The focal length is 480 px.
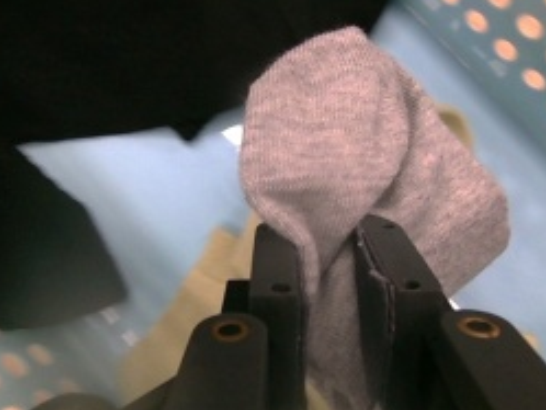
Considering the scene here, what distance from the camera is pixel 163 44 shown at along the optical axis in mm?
183

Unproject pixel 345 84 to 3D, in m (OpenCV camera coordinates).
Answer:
(0.014, -0.024, 0.096)

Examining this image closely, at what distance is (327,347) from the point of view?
0.096 meters

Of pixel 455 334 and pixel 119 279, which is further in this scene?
pixel 119 279

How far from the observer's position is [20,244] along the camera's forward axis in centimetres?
15.8

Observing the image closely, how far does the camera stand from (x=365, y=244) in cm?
9.0

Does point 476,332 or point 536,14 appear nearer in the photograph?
point 476,332

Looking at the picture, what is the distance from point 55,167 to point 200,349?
0.146m

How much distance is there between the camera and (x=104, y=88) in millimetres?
186

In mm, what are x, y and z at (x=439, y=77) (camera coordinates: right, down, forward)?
(68, -52, 194)

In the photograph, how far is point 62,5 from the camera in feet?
0.611

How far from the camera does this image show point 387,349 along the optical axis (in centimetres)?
7.6

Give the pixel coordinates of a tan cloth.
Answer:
(180, 325)

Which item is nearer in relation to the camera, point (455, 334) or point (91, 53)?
point (455, 334)

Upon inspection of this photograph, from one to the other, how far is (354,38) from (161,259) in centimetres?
11.4

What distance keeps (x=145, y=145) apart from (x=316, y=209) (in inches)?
4.61

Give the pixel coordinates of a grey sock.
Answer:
(367, 150)

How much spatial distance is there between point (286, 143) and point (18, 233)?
11.4cm

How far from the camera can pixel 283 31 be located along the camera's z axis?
0.174 metres
